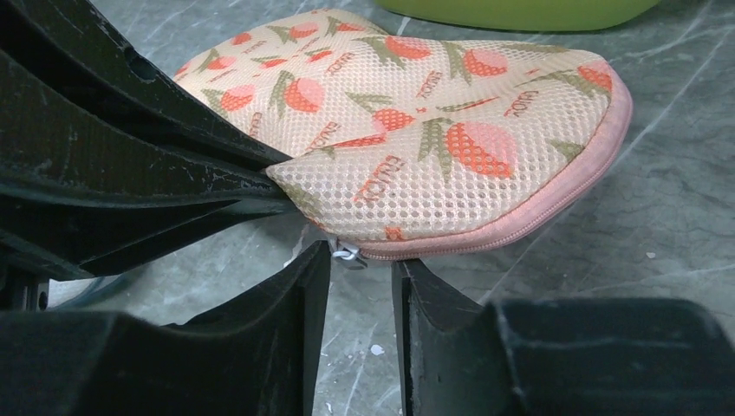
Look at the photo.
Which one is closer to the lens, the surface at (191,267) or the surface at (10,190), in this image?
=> the surface at (10,190)
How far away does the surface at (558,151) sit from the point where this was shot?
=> 12.3 centimeters
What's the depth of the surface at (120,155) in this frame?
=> 8.1 centimeters
